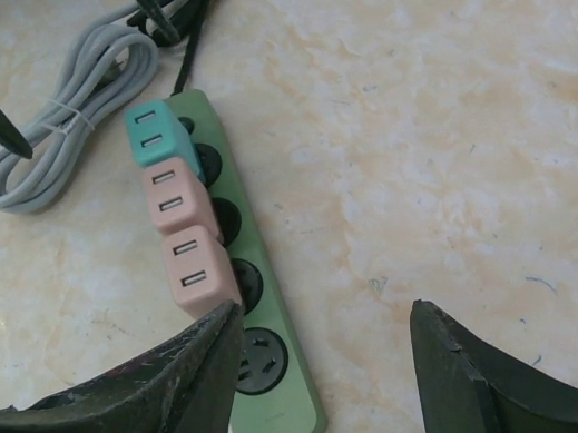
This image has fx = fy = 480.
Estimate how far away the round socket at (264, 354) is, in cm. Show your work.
True span: about 3.3 cm
Edges: (259, 393), (268, 330)
Span in pixels = sqrt((268 - 259)^2 + (393 - 330)^2) = 64 px
Distance from the camera = focal length * true span / span in pixels = 480 * 3.3 / 64 = 24.8 cm
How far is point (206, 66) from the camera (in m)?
0.387
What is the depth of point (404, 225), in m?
0.318
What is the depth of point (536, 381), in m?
0.086
